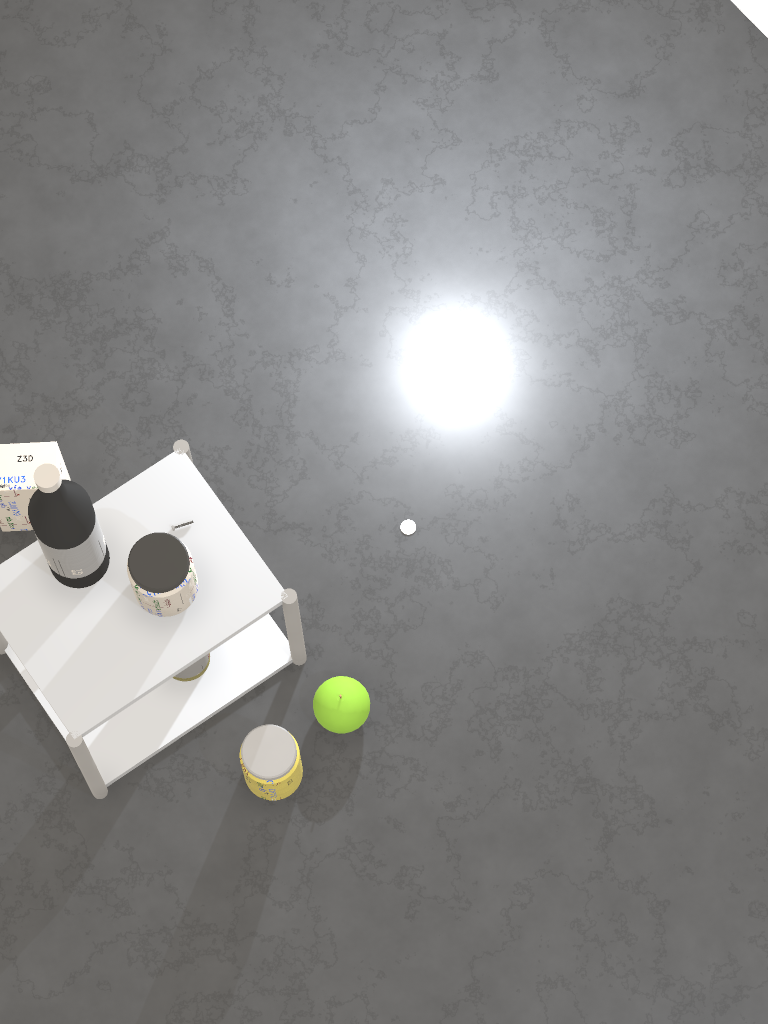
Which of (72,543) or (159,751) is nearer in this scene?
(72,543)

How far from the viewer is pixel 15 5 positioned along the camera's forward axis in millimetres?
3899

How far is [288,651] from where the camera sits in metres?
3.549

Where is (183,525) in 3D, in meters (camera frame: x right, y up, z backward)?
(-0.251, -0.017, -3.333)

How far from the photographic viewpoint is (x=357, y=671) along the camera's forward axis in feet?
11.653

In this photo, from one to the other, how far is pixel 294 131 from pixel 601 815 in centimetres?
108.4

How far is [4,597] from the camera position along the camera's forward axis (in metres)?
3.309

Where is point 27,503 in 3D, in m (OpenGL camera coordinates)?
(-0.472, 0.011, -3.525)

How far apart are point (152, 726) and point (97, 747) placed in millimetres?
77

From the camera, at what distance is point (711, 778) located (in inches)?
137.61

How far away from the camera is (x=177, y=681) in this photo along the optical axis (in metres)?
3.537

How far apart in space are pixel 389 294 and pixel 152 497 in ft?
1.854

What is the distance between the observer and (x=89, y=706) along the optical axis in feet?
10.697

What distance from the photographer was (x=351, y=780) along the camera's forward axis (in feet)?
11.490

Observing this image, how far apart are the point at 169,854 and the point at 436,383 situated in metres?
0.749

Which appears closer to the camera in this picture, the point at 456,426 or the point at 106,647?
the point at 106,647

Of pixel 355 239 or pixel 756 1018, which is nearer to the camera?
pixel 756 1018
